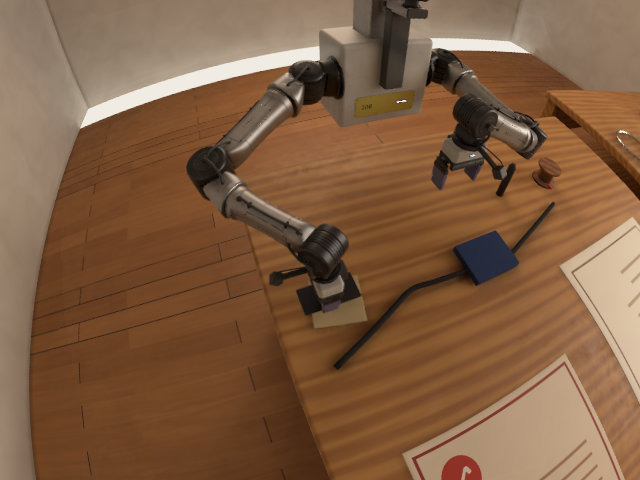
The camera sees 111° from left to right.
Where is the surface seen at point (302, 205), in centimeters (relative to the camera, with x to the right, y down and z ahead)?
(-5.4, -10.6, 100.8)

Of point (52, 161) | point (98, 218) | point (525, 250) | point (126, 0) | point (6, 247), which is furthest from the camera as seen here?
point (126, 0)

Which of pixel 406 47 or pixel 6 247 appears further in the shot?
pixel 6 247

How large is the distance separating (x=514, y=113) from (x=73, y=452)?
2.386m

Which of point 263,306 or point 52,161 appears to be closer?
point 263,306

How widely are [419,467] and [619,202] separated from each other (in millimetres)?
1364

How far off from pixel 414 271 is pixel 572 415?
59.9 centimetres

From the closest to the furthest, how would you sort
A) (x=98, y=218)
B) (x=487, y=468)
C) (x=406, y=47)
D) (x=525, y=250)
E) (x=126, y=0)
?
1. (x=487, y=468)
2. (x=406, y=47)
3. (x=525, y=250)
4. (x=98, y=218)
5. (x=126, y=0)

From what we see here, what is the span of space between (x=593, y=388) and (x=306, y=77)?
3.768 ft

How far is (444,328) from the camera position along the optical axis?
758 mm

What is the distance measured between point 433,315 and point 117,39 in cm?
409.8

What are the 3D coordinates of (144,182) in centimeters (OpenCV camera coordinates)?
(-136.4, -44.7, 228.7)

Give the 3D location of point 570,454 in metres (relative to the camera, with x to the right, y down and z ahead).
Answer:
(0.615, 0.527, 0.519)

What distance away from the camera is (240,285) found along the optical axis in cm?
175.0

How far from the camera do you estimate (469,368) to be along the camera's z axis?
0.692m

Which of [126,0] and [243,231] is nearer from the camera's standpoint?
[243,231]

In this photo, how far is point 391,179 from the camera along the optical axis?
107.3 centimetres

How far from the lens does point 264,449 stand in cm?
124.2

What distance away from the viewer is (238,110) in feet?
9.298

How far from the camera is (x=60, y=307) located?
1.638 m

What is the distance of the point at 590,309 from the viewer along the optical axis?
74.9 cm

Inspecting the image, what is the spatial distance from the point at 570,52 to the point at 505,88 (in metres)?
2.005

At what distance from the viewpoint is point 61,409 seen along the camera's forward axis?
1.258 meters
